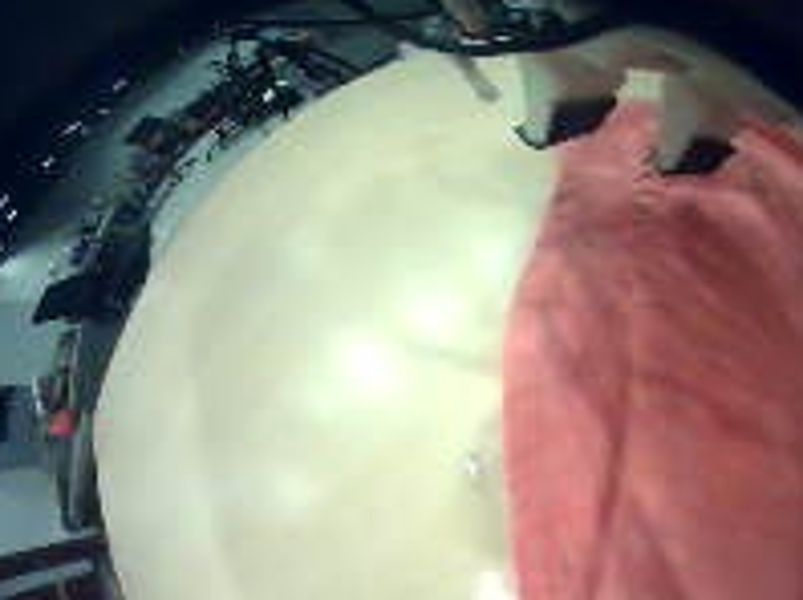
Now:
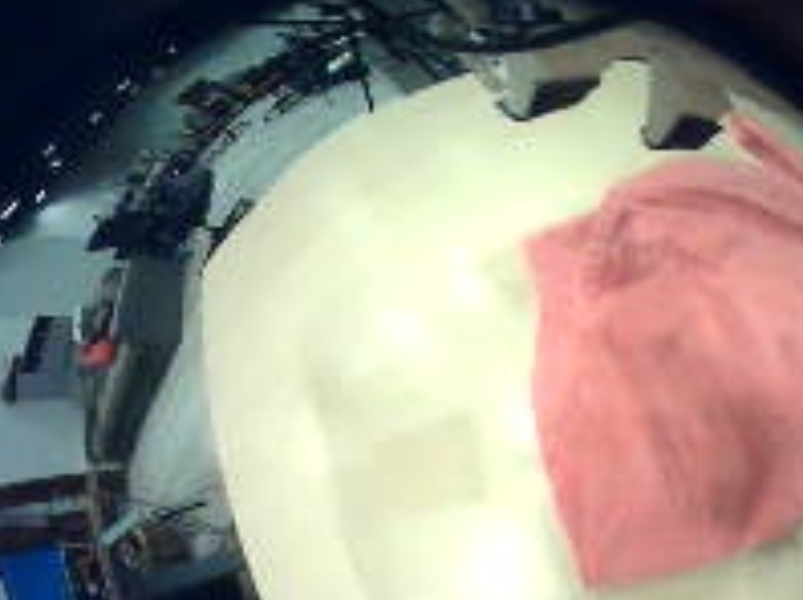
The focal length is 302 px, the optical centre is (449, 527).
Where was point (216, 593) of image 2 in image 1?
out of view
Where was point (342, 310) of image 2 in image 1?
out of view
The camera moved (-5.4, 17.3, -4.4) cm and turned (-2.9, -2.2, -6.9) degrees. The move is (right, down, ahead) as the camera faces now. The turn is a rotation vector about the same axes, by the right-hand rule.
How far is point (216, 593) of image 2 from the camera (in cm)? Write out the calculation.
Same point in image 1: out of view, so can't triangulate
Depth ≈ 143.5 cm
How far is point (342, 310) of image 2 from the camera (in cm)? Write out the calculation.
Same point in image 1: out of view, so can't triangulate
Depth ≈ 17.9 cm
